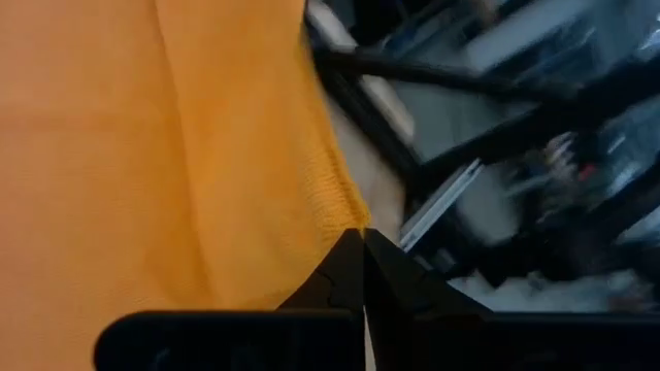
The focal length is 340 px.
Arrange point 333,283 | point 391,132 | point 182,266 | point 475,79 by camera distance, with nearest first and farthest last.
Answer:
point 333,283, point 182,266, point 475,79, point 391,132

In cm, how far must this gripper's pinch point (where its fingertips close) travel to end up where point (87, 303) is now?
15.4

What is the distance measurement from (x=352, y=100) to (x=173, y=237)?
30.5 centimetres

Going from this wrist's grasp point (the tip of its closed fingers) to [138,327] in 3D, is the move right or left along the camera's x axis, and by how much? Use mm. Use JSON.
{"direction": "left", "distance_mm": 30}

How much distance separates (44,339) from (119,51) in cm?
18.9

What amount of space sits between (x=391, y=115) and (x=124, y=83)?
37.1cm

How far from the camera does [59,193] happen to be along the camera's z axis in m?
0.179

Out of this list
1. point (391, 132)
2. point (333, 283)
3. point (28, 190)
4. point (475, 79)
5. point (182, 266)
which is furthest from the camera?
point (391, 132)

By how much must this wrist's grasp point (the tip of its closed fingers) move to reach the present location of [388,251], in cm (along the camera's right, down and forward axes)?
(0.4, -0.3, -2.5)

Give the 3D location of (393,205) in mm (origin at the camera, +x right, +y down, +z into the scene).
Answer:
(83, 23, 459)

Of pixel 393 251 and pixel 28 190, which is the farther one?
pixel 28 190

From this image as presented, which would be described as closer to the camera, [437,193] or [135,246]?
[135,246]

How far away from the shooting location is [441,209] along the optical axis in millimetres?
440

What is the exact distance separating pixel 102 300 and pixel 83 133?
3.91 inches

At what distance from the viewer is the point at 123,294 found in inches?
7.22

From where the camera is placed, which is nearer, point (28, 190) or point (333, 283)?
point (333, 283)

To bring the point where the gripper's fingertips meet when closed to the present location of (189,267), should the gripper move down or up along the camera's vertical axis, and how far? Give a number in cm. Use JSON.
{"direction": "down", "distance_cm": 3.2}

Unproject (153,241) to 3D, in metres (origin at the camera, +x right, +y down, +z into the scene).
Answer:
(-0.111, 0.033, 0.206)

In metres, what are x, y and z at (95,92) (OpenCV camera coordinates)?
(-0.153, -0.062, 0.213)

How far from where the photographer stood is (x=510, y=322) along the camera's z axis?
0.114 feet

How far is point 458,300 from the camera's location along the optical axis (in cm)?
6.1

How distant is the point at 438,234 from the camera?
1.742ft

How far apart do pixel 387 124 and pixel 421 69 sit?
0.329ft

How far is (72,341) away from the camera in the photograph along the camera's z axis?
0.527ft

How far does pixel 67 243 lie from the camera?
0.173m

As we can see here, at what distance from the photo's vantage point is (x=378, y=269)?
0.249ft

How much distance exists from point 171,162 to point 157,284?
0.085 meters
